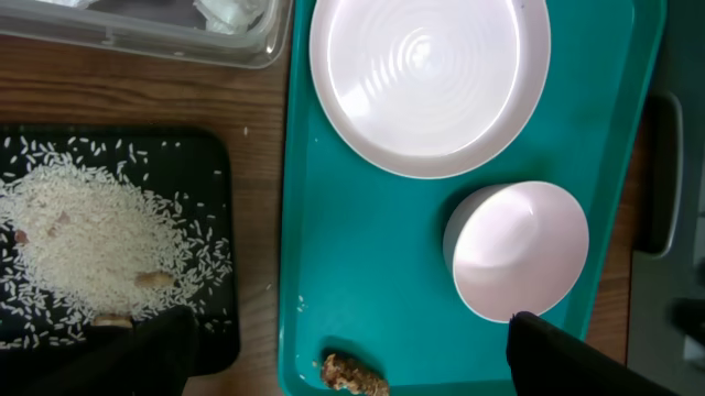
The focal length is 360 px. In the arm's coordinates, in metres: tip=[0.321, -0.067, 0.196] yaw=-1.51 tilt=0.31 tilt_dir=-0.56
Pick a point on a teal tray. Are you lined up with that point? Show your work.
Teal tray: at (386, 312)
Going straight down, the gripper lands at: (307, 190)
Gap right in the picture ≈ 0.069 m
Gap up in the picture ≈ -0.115 m
Picture right, in the arm's axes = (cos(yaw), sin(yaw)) = (cos(-1.51), sin(-1.51)) = (0.061, -0.998)
Picture up, in the arm's axes = (-sin(yaw), cos(yaw)) = (0.998, 0.061)
Move = gap right × picture right + gap up × picture up = 0.069 × (0.061, -0.998) + (-0.115) × (0.998, 0.061) = (-0.111, -0.076) m
Goal = tip + move = (0.321, -0.067) + (-0.111, -0.076) = (0.210, -0.143) m
Length of the move = √((-0.111)² + (-0.076)²) = 0.135 m
Lined up (within 0.02 m)? 0.135 ≥ 0.02, so no
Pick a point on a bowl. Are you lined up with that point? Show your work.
Bowl: at (518, 237)
Going straight down, the gripper lands at: (307, 190)
Gap right in the picture ≈ 0.190 m
Gap up in the picture ≈ -0.048 m
Picture right, in the arm's axes = (cos(yaw), sin(yaw)) = (cos(-1.51), sin(-1.51)) = (0.061, -0.998)
Picture up, in the arm's axes = (-sin(yaw), cos(yaw)) = (0.998, 0.061)
Move = gap right × picture right + gap up × picture up = 0.190 × (0.061, -0.998) + (-0.048) × (0.998, 0.061) = (-0.036, -0.193) m
Goal = tip + move = (0.321, -0.067) + (-0.036, -0.193) = (0.285, -0.260) m
Length of the move = √((-0.036)² + (-0.193)²) = 0.196 m
Lined up (within 0.02 m)? 0.196 ≥ 0.02, so no
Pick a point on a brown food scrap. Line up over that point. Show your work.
Brown food scrap: at (150, 279)
Going straight down, the gripper lands at: (307, 190)
Gap right in the picture ≈ -0.123 m
Gap up in the picture ≈ -0.069 m
Picture right, in the arm's axes = (cos(yaw), sin(yaw)) = (cos(-1.51), sin(-1.51)) = (0.061, -0.998)
Picture up, in the arm's axes = (-sin(yaw), cos(yaw)) = (0.998, 0.061)
Move = gap right × picture right + gap up × picture up = -0.123 × (0.061, -0.998) + (-0.069) × (0.998, 0.061) = (-0.076, 0.119) m
Goal = tip + move = (0.321, -0.067) + (-0.076, 0.119) = (0.245, 0.052) m
Length of the move = √((-0.076)² + 0.119²) = 0.141 m
Already lined up (within 0.02 m)? 0.141 ≥ 0.02, so no
